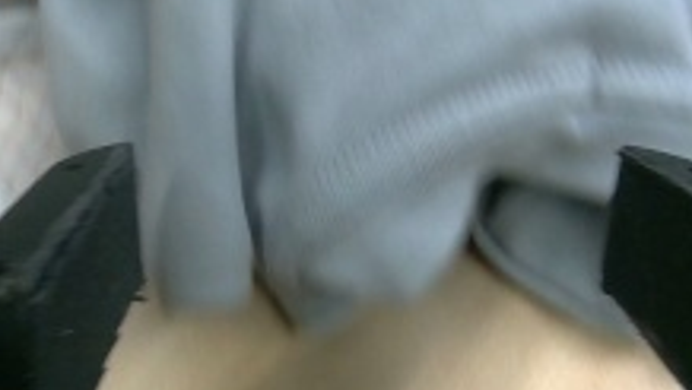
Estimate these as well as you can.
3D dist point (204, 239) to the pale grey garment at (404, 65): 4.9 centimeters
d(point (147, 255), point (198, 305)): 1.5 centimeters
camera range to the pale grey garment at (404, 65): 12.1 centimeters
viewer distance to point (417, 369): 14.7 centimeters
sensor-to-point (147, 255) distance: 13.4 centimeters
